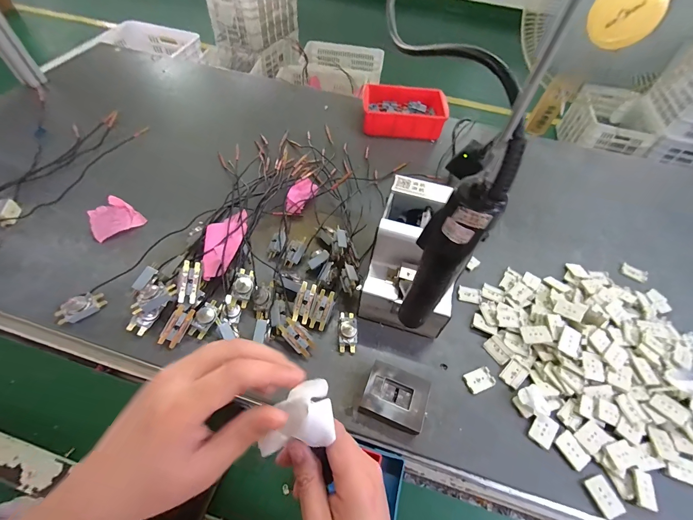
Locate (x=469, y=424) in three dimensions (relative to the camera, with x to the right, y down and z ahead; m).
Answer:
(0.161, 0.215, 0.409)

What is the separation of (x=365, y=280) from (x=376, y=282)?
0.048ft

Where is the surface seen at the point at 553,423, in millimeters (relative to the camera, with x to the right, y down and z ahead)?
(268, 212, 405)

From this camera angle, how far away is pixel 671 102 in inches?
60.79

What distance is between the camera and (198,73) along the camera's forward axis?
928 mm

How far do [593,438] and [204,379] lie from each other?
474 millimetres

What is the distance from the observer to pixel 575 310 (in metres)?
0.473

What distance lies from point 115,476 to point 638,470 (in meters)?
0.540

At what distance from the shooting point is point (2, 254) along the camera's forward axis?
492mm

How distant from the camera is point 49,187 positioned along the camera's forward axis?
1.922 ft

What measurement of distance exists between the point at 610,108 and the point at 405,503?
2.415m

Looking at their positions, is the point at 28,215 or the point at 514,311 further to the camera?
the point at 28,215

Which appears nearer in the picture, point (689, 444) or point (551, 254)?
point (689, 444)

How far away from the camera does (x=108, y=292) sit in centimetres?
47.1

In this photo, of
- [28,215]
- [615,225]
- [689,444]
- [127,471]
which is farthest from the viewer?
[615,225]

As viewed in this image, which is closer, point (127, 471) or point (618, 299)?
point (127, 471)

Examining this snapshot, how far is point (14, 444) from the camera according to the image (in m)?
0.390

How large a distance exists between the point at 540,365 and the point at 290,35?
2.357 m

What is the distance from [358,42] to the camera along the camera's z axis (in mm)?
2146

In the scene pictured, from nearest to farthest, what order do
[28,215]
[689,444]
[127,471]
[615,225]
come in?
[127,471] < [689,444] < [28,215] < [615,225]

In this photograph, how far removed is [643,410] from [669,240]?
363 mm

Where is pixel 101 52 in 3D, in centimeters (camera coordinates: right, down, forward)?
(-71.4, -60.6, 91.4)

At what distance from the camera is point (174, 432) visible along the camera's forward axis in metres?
0.180
